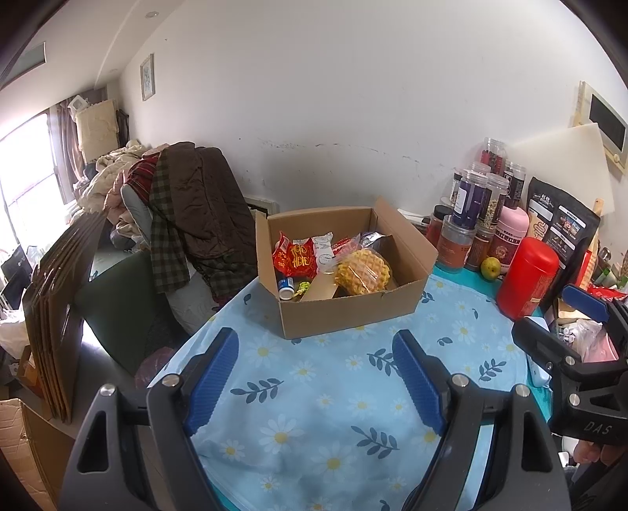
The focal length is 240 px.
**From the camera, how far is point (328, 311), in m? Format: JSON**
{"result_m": 0.328}

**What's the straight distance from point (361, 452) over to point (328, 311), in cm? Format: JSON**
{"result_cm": 19.4}

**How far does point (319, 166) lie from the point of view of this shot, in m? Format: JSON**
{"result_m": 0.803}

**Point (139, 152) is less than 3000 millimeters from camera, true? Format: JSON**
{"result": true}

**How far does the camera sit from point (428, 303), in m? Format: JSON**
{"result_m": 0.410}

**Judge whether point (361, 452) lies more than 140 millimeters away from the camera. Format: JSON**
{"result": true}

